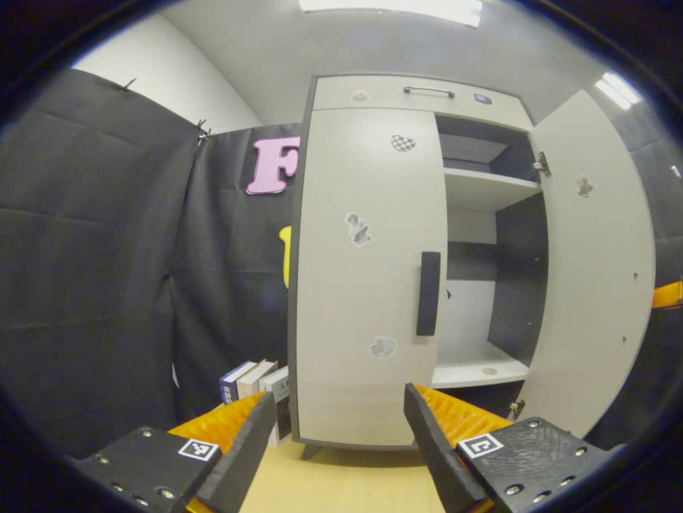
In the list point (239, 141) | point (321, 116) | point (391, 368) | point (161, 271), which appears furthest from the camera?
point (239, 141)

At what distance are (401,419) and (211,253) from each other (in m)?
0.957

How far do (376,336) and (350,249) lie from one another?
173mm

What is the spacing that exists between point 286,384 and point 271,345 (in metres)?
0.410

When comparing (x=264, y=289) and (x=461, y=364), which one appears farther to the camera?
(x=264, y=289)

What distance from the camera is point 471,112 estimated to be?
399 mm

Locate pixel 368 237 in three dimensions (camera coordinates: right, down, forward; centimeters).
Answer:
(4.5, -3.6, 41.3)

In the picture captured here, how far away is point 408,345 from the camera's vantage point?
38.7 cm

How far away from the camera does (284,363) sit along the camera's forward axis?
923 millimetres

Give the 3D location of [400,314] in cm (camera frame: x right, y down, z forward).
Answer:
(9.8, 10.8, 39.3)

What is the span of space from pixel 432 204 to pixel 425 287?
16.3 centimetres

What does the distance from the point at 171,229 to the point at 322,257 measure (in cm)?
88.3

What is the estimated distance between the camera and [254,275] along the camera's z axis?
946 millimetres

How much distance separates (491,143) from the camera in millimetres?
502

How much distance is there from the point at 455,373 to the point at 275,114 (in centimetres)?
283.8

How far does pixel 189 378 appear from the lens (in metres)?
0.879

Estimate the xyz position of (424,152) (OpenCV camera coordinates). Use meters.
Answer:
(0.154, -0.221, 0.409)

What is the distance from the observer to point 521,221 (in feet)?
1.682

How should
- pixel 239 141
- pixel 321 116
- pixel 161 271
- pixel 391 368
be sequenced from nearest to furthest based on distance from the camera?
pixel 391 368
pixel 321 116
pixel 161 271
pixel 239 141

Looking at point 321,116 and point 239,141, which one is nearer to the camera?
point 321,116

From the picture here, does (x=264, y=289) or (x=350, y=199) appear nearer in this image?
(x=350, y=199)

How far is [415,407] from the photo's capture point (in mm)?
113

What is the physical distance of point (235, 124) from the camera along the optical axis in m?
1.767
